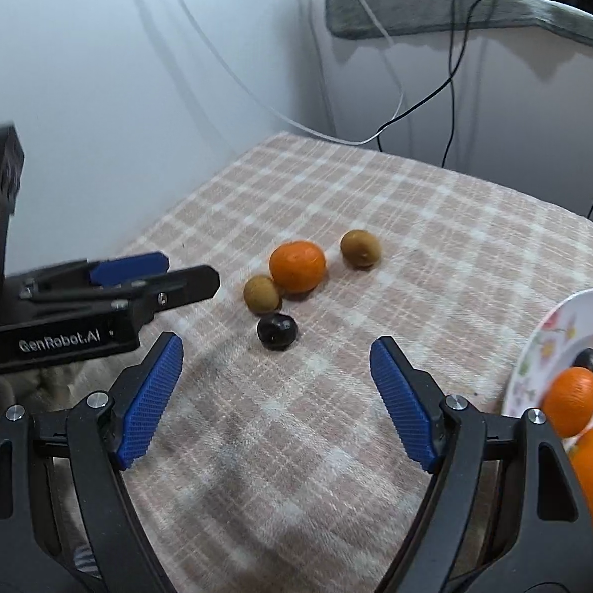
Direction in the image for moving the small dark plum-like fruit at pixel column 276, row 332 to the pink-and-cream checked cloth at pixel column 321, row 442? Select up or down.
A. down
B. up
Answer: A
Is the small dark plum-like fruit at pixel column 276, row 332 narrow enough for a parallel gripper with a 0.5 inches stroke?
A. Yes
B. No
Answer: B
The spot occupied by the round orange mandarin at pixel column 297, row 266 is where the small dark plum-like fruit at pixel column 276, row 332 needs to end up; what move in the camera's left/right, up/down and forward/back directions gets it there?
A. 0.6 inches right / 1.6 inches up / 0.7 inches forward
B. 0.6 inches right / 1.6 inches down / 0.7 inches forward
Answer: A
